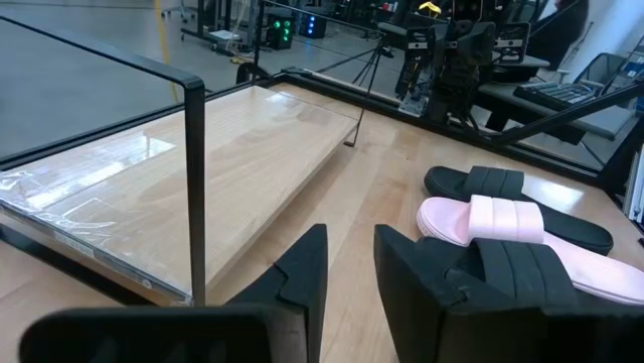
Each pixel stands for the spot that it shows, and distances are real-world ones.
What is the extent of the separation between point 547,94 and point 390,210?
755 mm

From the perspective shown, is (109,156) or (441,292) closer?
(441,292)

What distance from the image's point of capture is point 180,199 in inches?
10.94

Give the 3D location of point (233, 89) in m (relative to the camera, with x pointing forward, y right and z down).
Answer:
(0.550, -0.153, -0.161)

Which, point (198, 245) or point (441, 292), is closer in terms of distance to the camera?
point (441, 292)

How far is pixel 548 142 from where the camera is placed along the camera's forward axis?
801 mm

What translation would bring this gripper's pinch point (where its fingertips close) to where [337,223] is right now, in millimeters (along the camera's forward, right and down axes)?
(253, 4, 24)

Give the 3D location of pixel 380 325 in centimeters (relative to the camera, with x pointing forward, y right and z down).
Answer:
(26.3, 4.6, 11.4)

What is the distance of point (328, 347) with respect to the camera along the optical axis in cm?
23.8

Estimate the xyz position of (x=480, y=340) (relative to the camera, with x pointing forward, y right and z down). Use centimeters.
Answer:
(4.8, 2.3, 2.3)

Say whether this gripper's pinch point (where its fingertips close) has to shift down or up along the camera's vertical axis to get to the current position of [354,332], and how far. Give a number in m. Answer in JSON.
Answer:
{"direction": "down", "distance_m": 0.096}

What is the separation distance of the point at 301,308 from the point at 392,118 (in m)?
0.69

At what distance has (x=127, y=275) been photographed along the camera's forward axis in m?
0.22

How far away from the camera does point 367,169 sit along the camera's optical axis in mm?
481

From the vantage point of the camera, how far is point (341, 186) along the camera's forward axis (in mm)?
428

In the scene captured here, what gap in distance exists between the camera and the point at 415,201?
0.44 metres

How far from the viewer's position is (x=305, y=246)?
87mm

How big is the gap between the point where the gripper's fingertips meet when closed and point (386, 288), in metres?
0.02

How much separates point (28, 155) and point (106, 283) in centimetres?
18.4

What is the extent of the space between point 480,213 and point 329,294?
0.637 ft

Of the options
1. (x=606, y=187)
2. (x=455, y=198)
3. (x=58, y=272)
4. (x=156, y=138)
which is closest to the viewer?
(x=58, y=272)

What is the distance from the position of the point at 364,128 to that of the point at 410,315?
1.848 feet

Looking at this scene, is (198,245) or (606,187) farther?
(606,187)

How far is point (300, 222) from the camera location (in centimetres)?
35.1

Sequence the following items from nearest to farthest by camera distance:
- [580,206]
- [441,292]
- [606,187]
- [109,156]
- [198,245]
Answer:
[441,292] < [198,245] < [109,156] < [580,206] < [606,187]

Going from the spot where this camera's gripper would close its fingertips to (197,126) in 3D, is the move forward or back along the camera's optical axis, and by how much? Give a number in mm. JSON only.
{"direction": "forward", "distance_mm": 30}

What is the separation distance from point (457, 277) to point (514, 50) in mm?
550
